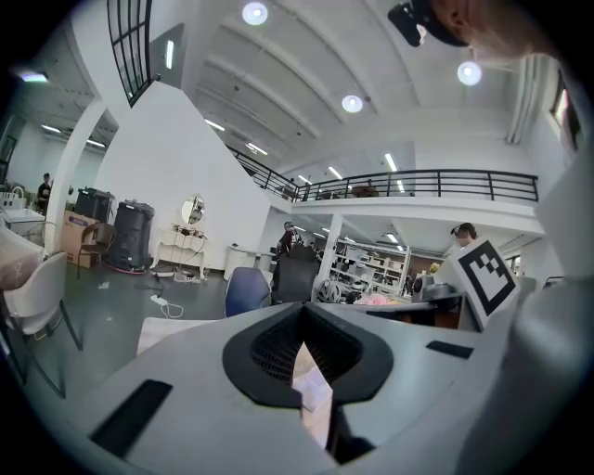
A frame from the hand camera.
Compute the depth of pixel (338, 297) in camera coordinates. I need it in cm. Approximately 297.2 cm.
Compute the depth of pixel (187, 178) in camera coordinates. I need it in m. Approximately 2.144 m.
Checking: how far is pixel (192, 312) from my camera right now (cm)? Approximately 131.1 cm.
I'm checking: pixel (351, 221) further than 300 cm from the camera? Yep.
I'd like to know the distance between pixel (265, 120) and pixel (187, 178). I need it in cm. Approximately 485.7 cm.
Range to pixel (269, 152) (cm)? Approximately 686.6 cm.
